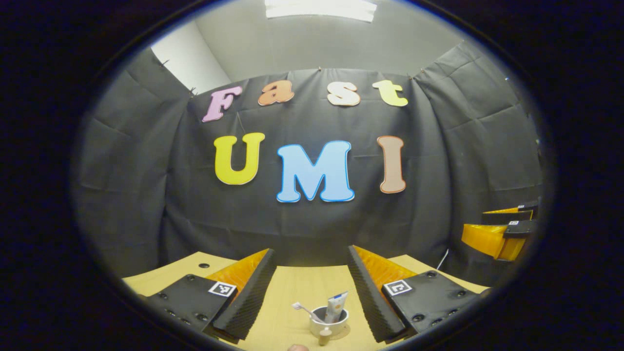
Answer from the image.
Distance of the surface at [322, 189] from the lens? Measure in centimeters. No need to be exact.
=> roughly 73 centimeters
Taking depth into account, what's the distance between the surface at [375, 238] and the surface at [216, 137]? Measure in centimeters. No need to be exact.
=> roughly 113 centimeters
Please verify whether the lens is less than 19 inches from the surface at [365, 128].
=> no
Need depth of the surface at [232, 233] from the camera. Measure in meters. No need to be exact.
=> roughly 0.72 meters
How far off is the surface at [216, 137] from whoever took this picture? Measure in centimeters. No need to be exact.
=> roughly 82 centimeters
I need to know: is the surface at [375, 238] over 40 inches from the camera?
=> no
